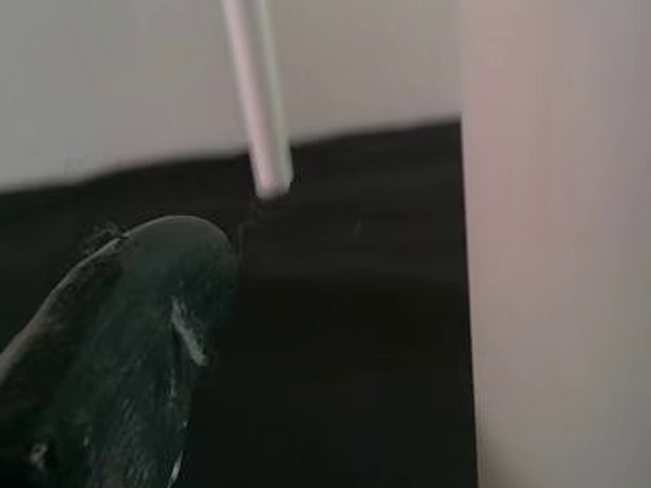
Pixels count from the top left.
nearer to lens (point (99, 331) / point (220, 243))	point (99, 331)
more distant: point (82, 430) or point (131, 243)	point (131, 243)
point (98, 301) camera range (inches)	2.8
measured depth of point (133, 354) (inches)	2.9
real distance point (220, 243) to point (142, 303) (inches)	1.1
